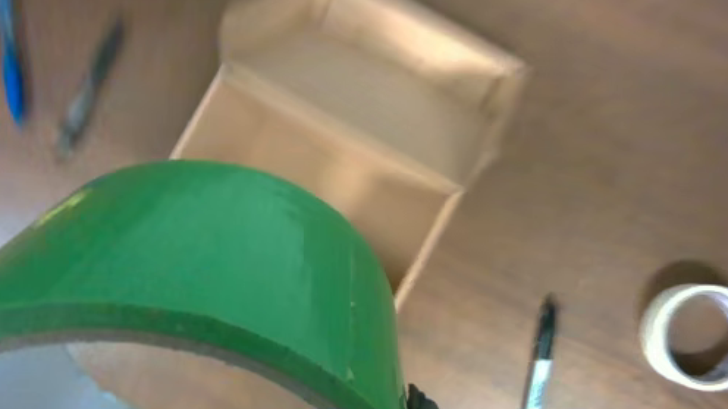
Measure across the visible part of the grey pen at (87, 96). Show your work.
Physical size ≈ 13.6 cm
Edge pixels: (59, 155), (123, 24)
Size in the image = sqrt((123 - 59)^2 + (155 - 24)^2) = 146 px
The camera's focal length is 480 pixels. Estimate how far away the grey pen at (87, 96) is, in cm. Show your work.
Depth = focal length * physical size / size in the image = 480 * 13.6 / 146 = 44.7 cm
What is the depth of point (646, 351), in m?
0.42
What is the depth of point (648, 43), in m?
0.44
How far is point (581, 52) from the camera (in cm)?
43.7
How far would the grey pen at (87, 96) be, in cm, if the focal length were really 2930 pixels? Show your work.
Depth = focal length * physical size / size in the image = 2930 * 13.6 / 146 = 272.9 cm
